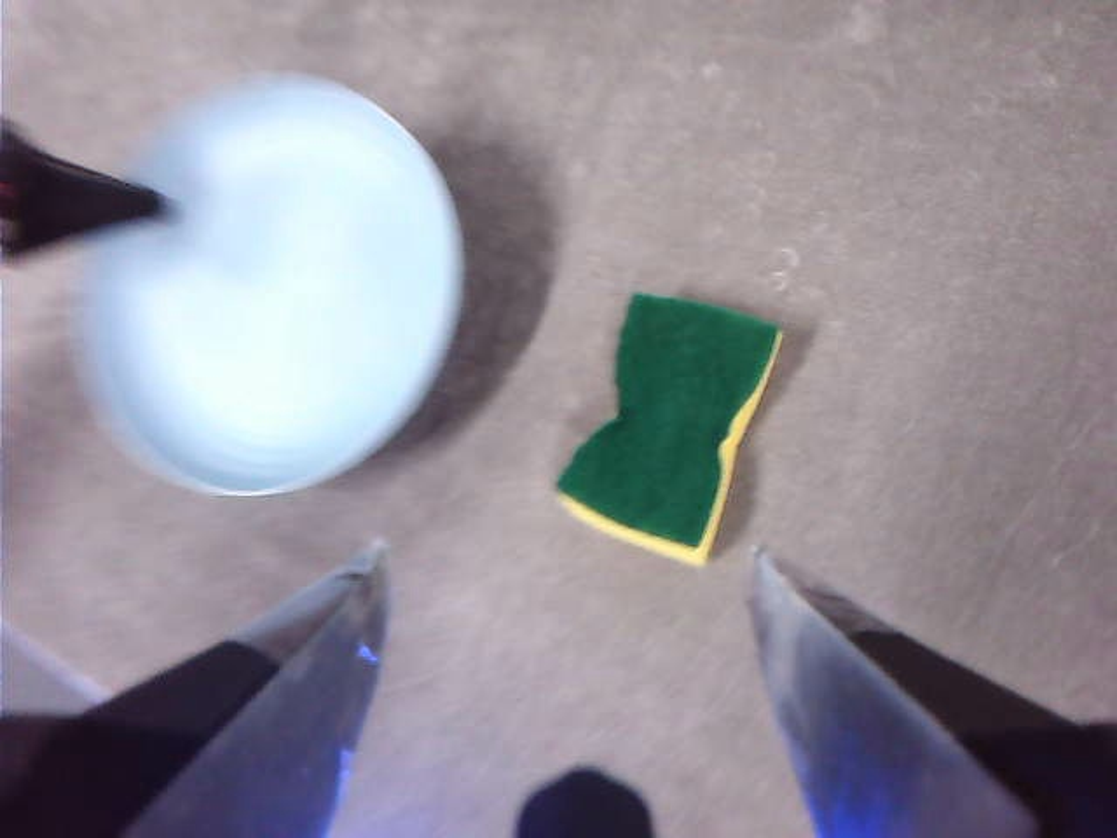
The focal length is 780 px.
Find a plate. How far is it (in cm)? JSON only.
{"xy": [264, 288], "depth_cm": 42.0}
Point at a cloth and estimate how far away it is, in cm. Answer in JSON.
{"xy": [672, 425], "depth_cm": 32.0}
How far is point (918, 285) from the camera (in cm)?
33.5
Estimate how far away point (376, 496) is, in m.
0.396
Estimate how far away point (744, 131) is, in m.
0.388
